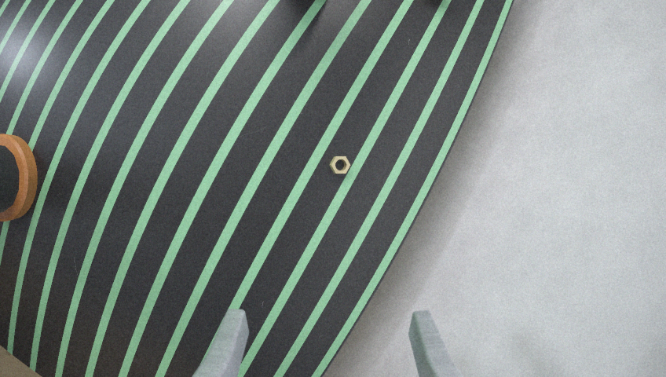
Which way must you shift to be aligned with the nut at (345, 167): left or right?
right
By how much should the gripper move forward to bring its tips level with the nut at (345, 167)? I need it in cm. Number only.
18.5
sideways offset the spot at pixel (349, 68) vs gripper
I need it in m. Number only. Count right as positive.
0.019
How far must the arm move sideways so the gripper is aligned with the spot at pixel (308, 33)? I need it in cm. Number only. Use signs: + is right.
-2.1
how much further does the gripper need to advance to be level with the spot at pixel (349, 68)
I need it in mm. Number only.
220
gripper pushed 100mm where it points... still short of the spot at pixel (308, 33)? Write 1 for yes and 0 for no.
1
